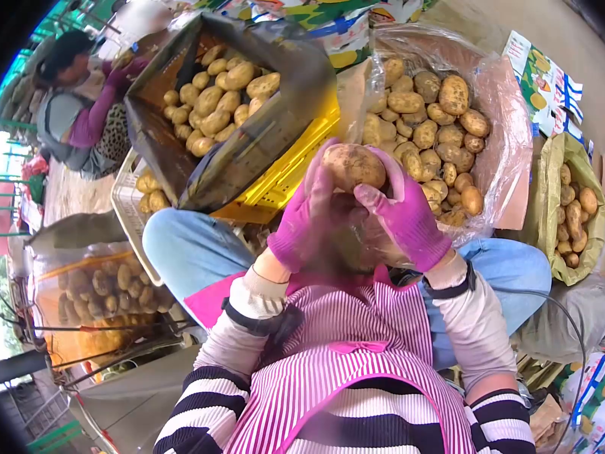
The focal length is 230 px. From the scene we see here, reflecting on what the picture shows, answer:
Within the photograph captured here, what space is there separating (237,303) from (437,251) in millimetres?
261

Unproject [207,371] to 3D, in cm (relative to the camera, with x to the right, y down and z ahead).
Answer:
(-13.4, 19.3, 25.2)

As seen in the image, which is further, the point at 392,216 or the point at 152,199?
the point at 152,199

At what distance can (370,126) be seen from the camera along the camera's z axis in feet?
1.858

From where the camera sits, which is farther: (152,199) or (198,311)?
(152,199)

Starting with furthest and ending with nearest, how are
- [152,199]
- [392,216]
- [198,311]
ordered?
[152,199], [198,311], [392,216]

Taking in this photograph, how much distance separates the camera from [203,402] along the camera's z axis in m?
0.184

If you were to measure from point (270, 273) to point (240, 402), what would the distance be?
16.9cm

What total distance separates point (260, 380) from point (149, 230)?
0.995 ft

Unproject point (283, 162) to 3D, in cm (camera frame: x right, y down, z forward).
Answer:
(-4.8, -16.2, 56.6)

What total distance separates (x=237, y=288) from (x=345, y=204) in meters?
0.185

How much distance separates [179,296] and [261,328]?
0.555ft

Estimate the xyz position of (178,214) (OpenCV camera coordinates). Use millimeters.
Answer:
(-220, -25, 370)

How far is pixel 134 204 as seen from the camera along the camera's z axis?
823mm

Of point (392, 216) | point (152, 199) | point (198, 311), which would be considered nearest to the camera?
point (392, 216)

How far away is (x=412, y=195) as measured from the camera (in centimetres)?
24.3

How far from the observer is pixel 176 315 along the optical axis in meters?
0.954

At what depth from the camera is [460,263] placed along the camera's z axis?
22.3 cm

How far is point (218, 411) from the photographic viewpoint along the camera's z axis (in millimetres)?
169

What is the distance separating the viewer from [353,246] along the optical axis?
0.768 meters

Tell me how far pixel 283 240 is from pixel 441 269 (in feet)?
0.631

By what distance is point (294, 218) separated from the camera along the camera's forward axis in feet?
0.884

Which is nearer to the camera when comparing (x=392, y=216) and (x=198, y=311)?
(x=392, y=216)
